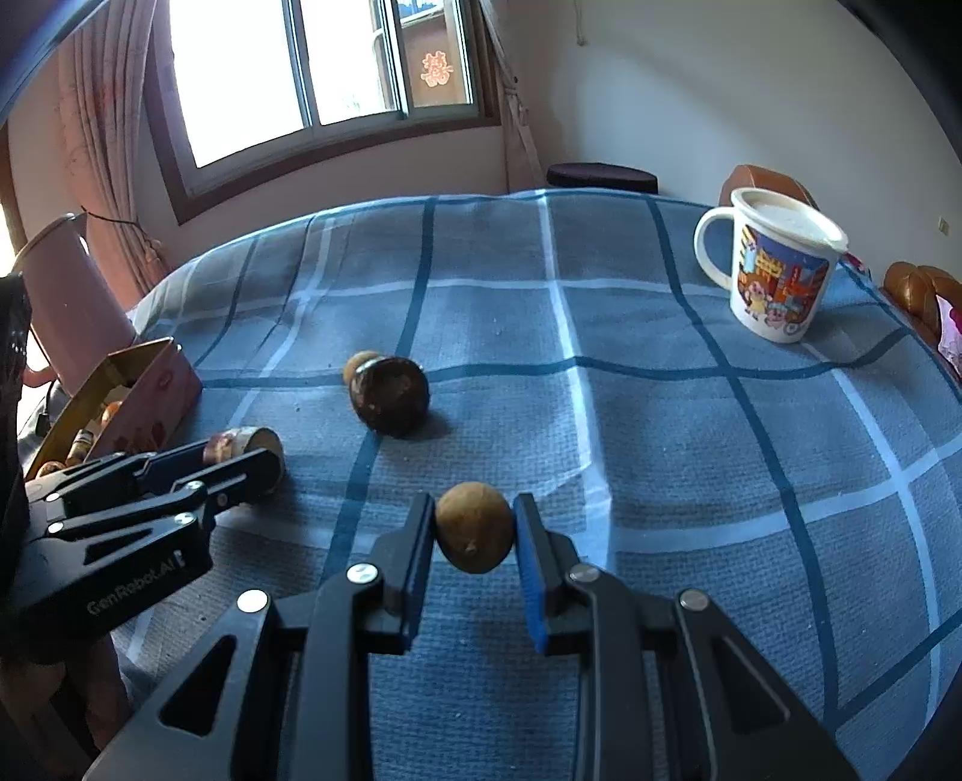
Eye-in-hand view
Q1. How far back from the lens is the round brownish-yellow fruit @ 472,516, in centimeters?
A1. around 10.6cm

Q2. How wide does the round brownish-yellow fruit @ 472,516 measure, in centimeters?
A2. around 2.4cm

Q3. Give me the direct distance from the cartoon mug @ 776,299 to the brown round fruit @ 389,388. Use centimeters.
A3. around 26.3cm

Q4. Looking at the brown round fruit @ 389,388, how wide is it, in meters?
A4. around 0.042m

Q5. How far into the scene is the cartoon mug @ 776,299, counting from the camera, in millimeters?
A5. around 182mm

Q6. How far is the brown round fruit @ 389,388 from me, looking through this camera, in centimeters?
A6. around 17.6cm

